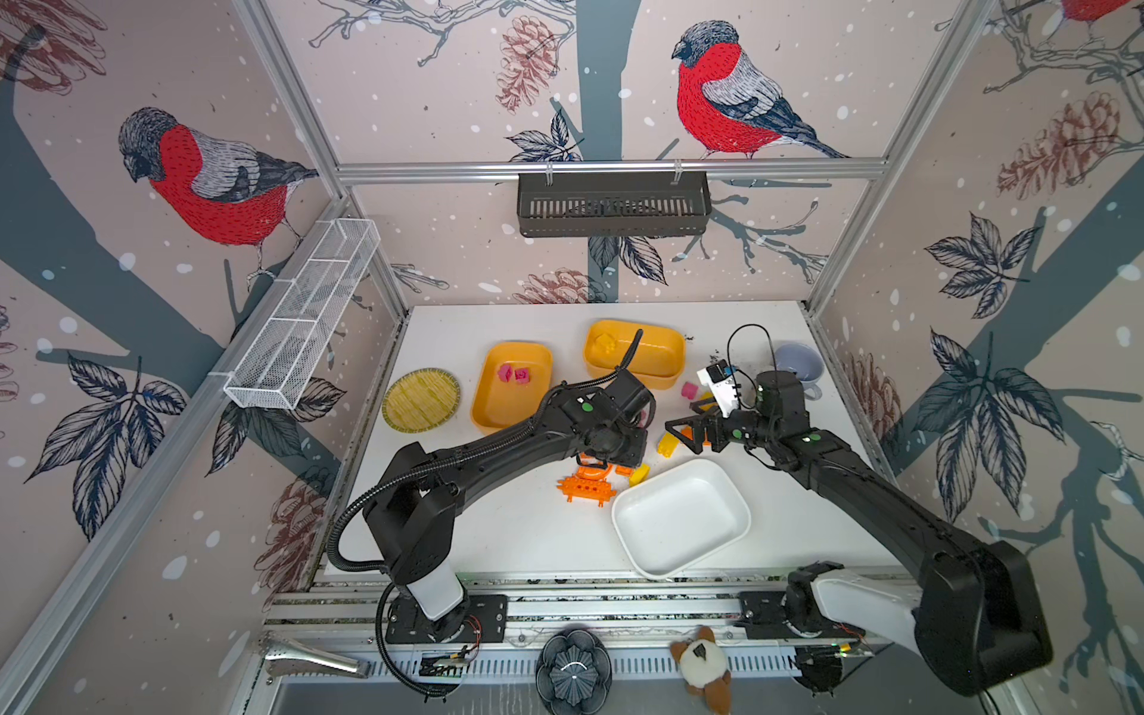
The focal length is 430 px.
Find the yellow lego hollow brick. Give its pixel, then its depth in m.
(605, 341), 1.133 m
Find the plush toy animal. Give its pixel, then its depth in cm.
(702, 661), 67.7 cm
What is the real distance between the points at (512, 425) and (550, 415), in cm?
5.3
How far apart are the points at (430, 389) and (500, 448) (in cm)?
63.5
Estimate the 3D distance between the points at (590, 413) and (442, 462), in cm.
20.3
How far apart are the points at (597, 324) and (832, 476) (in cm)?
70.0
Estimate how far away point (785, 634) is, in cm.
72.4
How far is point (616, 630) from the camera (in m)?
0.73
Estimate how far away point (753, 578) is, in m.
0.81
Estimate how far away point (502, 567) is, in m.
0.83
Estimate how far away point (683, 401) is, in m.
1.04
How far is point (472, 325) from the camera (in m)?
1.23
